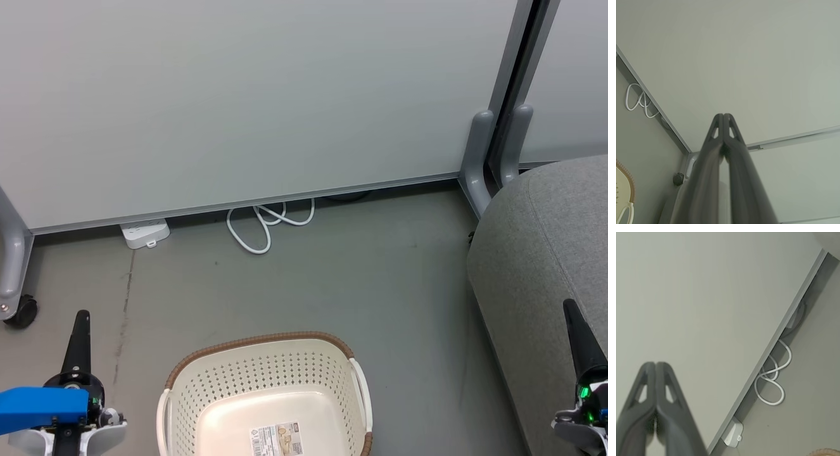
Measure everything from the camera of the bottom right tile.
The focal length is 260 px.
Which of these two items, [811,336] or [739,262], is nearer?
[739,262]

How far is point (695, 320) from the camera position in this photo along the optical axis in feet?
2.355

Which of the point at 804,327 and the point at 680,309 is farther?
the point at 804,327

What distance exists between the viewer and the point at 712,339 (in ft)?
2.489

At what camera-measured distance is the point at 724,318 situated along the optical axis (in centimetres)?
74.1

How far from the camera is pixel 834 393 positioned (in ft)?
2.214

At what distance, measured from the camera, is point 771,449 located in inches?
31.33

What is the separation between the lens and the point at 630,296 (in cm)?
63.3

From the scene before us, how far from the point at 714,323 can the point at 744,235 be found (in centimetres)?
23.4

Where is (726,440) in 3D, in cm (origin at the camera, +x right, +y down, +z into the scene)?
(-0.7, 35.9, 95.6)

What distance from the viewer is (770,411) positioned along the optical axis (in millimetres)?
849

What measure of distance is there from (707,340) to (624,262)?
0.315 meters

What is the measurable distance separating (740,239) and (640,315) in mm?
315

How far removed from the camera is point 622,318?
2.134 ft

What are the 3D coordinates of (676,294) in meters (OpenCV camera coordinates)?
(-0.135, -0.133, 0.668)

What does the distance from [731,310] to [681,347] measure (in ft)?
0.573

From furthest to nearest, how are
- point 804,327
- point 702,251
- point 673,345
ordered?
point 804,327 → point 673,345 → point 702,251

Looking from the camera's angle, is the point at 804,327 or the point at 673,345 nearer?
the point at 673,345

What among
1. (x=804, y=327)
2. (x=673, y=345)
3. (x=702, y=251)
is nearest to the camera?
(x=702, y=251)

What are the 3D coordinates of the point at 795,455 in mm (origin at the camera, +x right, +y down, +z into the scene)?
(172, 292, 714)

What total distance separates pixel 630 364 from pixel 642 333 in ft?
0.348

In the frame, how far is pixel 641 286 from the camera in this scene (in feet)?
2.071

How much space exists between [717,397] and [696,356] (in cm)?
18.0
